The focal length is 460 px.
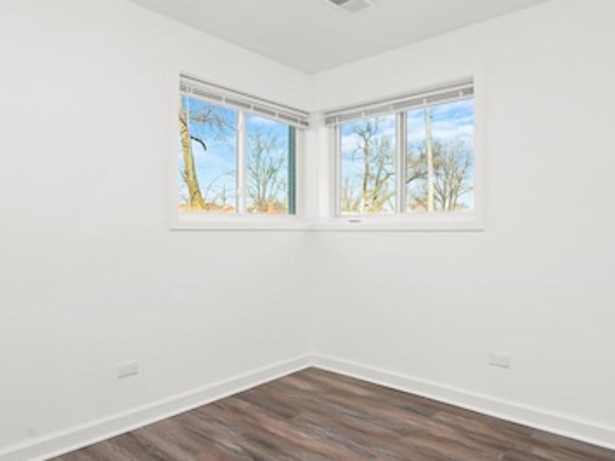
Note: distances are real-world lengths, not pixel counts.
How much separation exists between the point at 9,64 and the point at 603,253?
315cm

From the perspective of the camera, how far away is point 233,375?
324cm

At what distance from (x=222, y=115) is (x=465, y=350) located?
2353 millimetres

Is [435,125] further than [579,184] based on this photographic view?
Yes

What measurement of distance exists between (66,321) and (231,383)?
4.05 feet

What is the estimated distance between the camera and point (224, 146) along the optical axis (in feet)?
11.3

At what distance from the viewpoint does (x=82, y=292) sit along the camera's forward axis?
2432mm

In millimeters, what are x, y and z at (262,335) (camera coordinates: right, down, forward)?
(-344, 789, 3466)

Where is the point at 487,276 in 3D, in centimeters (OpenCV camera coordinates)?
(112, 29, 290)

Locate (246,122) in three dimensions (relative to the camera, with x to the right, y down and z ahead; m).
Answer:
(-0.48, -0.84, 3.57)

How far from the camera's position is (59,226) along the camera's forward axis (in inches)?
92.1

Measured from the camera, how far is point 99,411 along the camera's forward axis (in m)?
2.51

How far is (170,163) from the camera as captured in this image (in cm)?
283

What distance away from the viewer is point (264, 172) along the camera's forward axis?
3724 mm

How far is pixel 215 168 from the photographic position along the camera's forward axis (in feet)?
11.1

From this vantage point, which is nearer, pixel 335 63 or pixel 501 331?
pixel 501 331

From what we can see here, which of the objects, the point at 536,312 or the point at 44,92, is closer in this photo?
the point at 44,92

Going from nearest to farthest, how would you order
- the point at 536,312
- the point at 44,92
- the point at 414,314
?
the point at 44,92
the point at 536,312
the point at 414,314

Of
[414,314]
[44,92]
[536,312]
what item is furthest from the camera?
[414,314]

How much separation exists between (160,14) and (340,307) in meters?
2.43

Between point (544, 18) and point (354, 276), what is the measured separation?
2.08 meters

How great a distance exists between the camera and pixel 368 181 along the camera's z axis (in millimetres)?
3776

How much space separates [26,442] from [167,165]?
1634 mm
